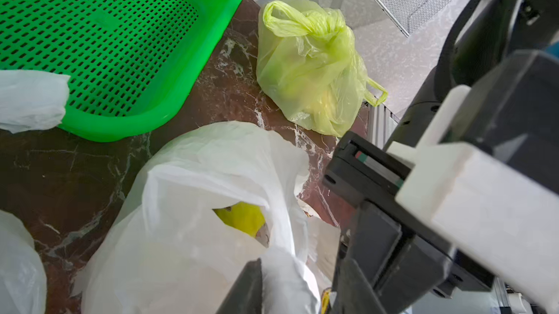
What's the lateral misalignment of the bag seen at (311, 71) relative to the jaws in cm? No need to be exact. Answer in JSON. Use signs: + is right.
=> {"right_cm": 2}
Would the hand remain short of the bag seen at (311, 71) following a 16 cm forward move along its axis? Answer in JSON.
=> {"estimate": true}
